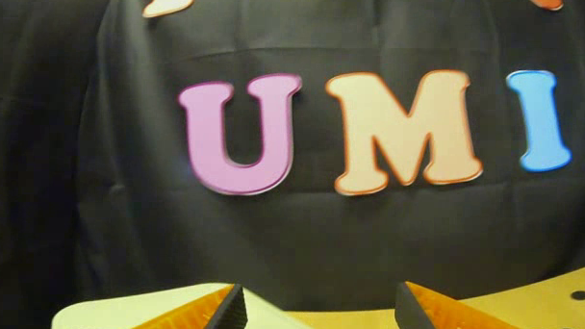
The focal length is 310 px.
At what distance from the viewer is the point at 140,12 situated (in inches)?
28.18

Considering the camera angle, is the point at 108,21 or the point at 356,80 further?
the point at 108,21

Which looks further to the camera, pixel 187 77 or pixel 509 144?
pixel 187 77

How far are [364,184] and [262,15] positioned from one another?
1.719ft

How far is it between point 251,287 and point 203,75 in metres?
0.581

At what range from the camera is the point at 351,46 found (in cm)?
63.5

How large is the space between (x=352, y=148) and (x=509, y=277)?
0.533 m

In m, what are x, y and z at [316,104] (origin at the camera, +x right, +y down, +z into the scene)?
(0.051, -0.146, 0.636)

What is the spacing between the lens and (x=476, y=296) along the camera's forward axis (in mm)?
571

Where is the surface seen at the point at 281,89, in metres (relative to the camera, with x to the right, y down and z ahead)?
(-0.026, -0.183, 0.641)

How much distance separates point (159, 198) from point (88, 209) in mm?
247

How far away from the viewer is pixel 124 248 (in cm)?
71.1

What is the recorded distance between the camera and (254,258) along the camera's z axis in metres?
0.667

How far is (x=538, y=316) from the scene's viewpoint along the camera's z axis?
396mm

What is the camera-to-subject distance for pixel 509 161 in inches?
22.18

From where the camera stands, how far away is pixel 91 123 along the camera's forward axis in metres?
0.701

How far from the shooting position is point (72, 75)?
0.634 metres

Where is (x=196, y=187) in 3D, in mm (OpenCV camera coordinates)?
(-222, 60, 676)

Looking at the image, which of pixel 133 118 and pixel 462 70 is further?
pixel 133 118

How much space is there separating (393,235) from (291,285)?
268 mm

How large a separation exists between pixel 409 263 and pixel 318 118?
42.1cm
